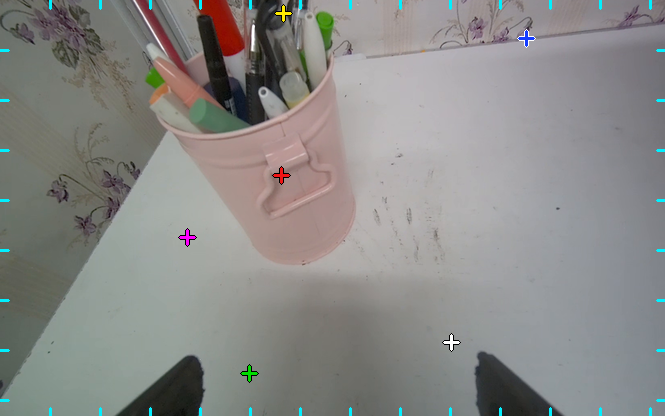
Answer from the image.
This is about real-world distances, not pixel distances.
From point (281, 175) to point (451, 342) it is 13.3 cm.
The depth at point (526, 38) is 36.0 cm.
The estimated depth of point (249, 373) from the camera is 16.9 cm.
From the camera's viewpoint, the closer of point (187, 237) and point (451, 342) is point (451, 342).
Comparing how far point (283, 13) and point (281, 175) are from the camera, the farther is point (281, 175).
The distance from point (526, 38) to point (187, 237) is 46.8 cm.
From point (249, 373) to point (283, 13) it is 18.2 cm.
